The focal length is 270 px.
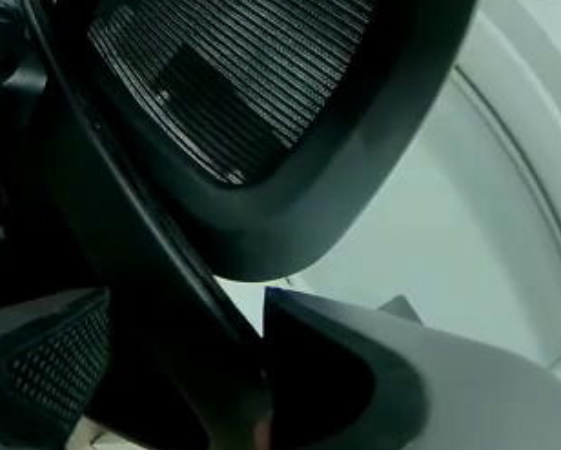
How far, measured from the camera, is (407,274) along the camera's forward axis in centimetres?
119.6

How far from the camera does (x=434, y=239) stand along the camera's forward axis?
1.156 metres

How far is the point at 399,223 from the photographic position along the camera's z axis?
1.158 metres

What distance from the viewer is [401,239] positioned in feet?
3.841

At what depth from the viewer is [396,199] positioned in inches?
44.96

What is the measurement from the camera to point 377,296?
1228mm

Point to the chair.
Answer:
[244, 11]

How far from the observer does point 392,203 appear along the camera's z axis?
1147mm
